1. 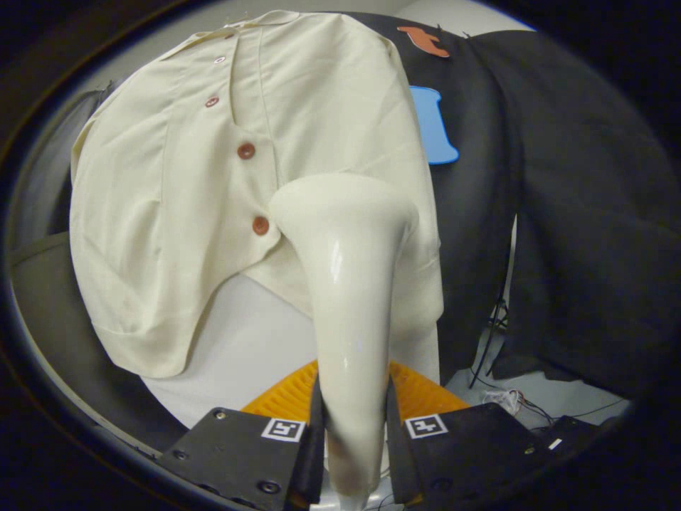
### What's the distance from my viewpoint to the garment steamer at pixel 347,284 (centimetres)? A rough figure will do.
11

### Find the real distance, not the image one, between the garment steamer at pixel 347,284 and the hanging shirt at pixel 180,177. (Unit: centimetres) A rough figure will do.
18

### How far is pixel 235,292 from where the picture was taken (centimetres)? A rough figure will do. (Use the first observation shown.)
18

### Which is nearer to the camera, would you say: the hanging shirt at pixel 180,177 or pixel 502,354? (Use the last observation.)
hanging shirt at pixel 180,177

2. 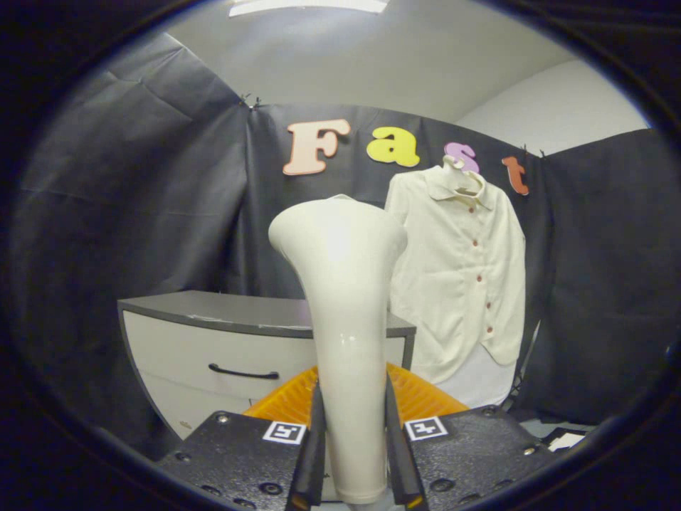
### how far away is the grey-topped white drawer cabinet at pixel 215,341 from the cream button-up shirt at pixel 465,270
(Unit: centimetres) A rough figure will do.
53

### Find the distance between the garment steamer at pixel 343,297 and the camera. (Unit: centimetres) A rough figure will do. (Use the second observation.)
11

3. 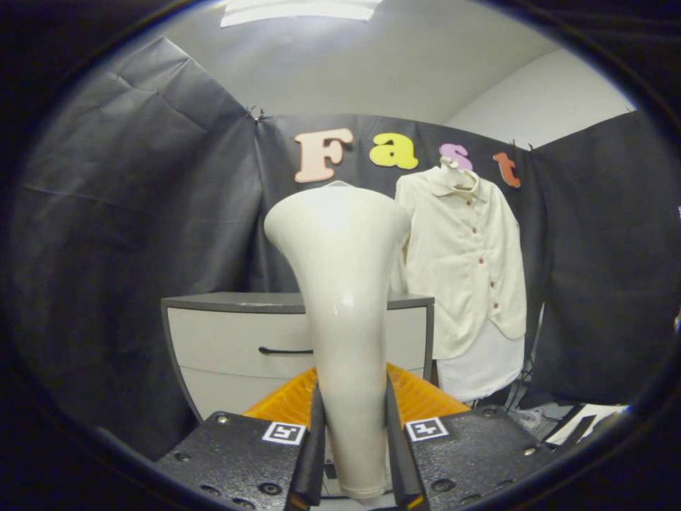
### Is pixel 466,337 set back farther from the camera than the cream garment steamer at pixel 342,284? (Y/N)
Y.

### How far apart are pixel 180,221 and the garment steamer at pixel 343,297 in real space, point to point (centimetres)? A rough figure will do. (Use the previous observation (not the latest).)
66

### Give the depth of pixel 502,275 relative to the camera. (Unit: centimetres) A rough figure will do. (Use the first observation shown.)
78

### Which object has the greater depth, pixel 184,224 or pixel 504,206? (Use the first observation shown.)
pixel 504,206

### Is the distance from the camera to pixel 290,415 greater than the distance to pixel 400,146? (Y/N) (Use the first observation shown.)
N.

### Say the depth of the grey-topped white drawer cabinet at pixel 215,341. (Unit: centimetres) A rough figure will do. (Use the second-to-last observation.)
28

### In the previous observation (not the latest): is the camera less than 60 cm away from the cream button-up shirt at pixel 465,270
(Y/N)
Y.

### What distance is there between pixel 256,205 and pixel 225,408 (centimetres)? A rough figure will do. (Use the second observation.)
72

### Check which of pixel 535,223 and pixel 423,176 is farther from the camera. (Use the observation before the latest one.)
pixel 535,223

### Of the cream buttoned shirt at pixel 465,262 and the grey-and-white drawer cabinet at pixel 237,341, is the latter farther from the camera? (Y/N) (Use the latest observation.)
N.

